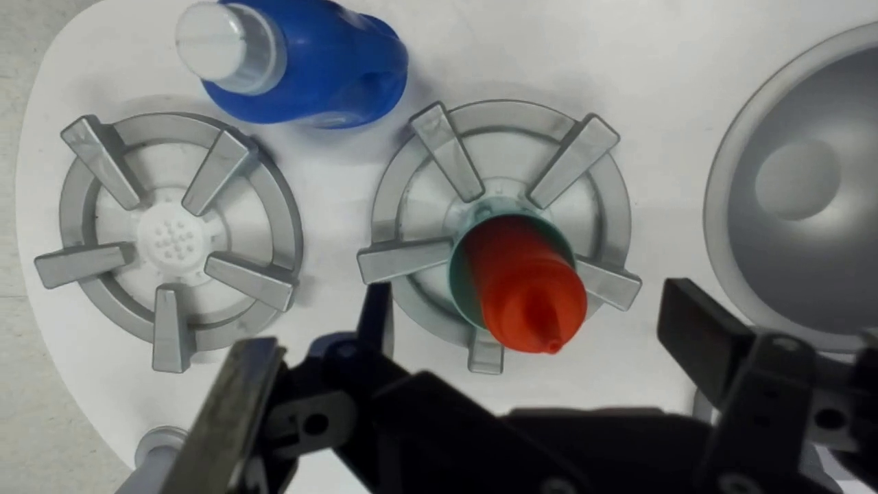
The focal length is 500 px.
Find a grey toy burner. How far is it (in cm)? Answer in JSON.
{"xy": [172, 251], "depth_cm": 26.6}
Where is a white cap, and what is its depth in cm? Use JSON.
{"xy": [230, 38], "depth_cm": 12.9}
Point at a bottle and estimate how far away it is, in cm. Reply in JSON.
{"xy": [300, 60], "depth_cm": 15.6}
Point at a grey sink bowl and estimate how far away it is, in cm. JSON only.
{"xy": [791, 197], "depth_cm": 27.3}
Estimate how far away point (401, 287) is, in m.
0.27
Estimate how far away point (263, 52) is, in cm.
14.0
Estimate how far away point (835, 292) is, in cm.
27.1
